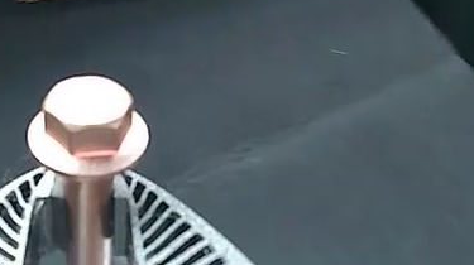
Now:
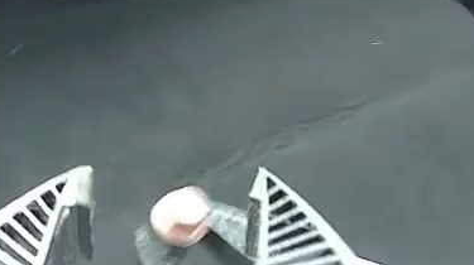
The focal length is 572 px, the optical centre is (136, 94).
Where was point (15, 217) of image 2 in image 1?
on the gripper
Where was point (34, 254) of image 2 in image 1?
on the gripper
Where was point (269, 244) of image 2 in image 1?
on the gripper
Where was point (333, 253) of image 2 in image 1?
on the gripper
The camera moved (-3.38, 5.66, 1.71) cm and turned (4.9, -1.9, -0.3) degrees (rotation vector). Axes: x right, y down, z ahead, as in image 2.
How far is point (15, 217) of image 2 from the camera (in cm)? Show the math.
Match in image 1: it moves with the camera, so can't triangulate
Depth by eye ≈ 11.3 cm
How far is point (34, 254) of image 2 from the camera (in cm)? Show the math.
Match in image 1: it moves with the camera, so can't triangulate
Depth by eye ≈ 10.6 cm
